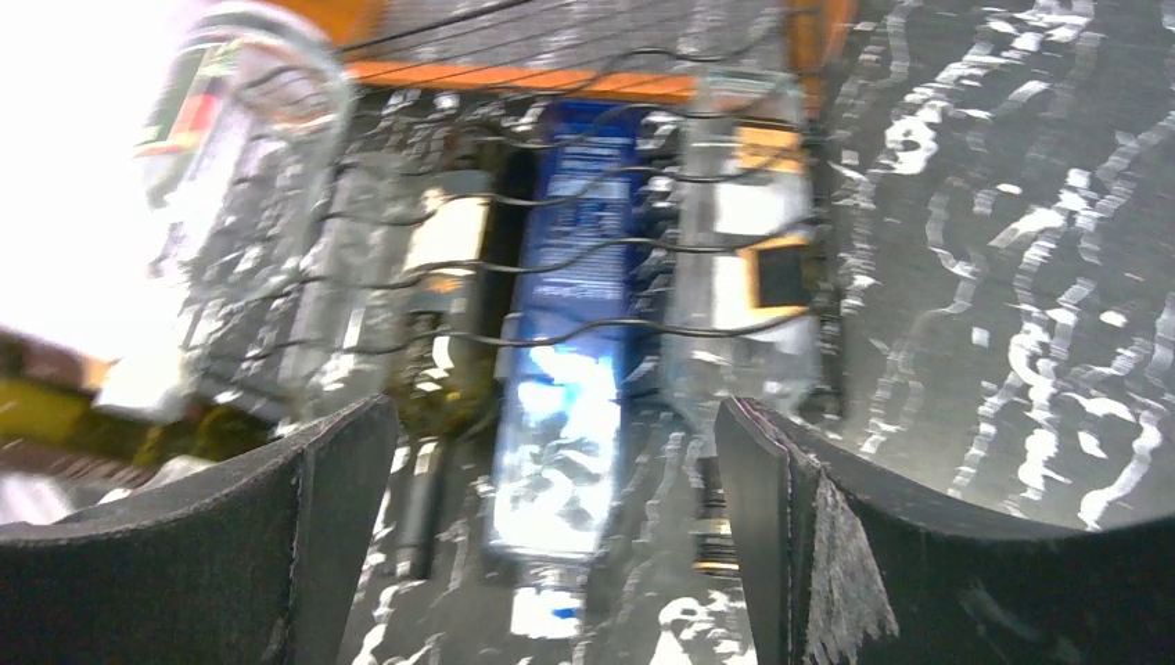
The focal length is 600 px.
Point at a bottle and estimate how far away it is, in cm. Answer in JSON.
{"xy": [442, 384], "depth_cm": 34.6}
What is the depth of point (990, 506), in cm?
28.8
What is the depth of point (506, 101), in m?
0.519
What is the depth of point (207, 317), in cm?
30.9
